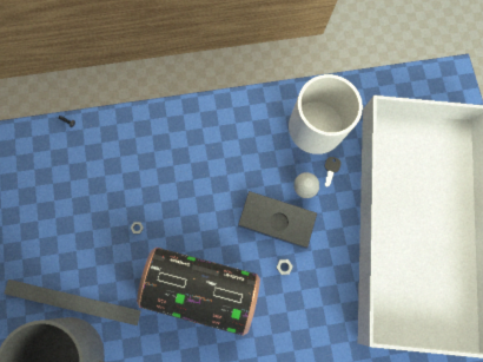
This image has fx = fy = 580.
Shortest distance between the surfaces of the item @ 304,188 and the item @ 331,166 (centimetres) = 1.3
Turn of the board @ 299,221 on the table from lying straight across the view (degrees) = 17
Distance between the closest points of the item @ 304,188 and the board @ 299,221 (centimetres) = 1.2
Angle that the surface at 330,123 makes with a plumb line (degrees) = 90
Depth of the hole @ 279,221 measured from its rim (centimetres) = 0.6
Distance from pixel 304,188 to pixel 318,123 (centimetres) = 9.2
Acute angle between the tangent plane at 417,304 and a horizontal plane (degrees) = 0
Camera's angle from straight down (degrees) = 12
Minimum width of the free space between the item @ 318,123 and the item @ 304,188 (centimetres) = 2.9
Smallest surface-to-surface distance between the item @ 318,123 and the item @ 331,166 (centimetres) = 0.7
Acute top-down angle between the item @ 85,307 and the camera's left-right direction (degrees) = 12
